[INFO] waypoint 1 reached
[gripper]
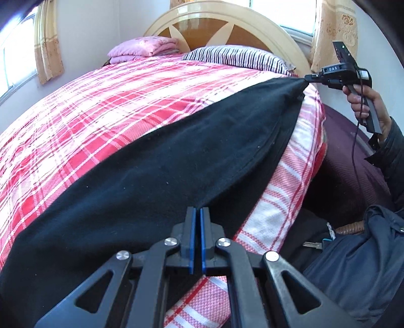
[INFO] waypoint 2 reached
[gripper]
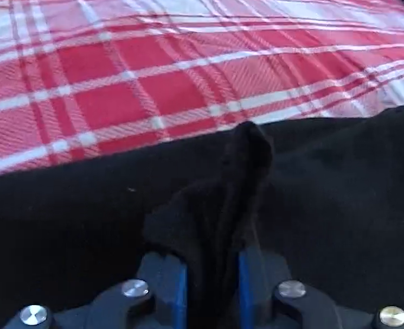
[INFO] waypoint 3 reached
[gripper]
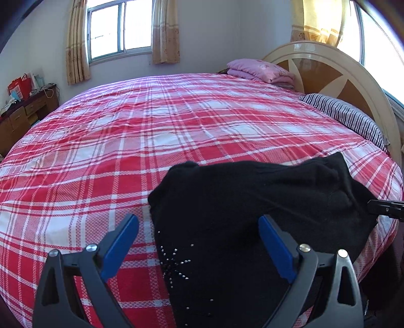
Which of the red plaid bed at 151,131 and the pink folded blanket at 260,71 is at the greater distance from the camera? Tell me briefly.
The pink folded blanket is deeper.
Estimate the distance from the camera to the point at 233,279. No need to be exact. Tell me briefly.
I'd say 9 cm.
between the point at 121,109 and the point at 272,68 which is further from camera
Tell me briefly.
The point at 272,68.
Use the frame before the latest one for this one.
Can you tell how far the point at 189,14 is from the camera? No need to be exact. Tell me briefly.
25 cm.
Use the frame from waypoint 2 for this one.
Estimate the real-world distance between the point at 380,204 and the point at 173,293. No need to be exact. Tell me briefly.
Just about 14 cm.
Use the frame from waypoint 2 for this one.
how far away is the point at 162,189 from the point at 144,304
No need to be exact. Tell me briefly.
~7 cm
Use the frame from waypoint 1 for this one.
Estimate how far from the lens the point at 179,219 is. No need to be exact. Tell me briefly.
Estimated at 14 cm.
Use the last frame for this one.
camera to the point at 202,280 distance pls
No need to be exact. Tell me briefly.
The depth is 9 cm.
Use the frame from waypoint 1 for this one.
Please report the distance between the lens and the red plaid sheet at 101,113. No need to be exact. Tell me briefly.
Around 29 cm.
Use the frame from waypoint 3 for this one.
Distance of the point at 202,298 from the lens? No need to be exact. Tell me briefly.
8 cm, roughly.
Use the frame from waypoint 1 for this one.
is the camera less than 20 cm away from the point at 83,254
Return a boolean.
true
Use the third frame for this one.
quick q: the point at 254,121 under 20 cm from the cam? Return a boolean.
false
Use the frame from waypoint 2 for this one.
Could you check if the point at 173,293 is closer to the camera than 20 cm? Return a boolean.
true
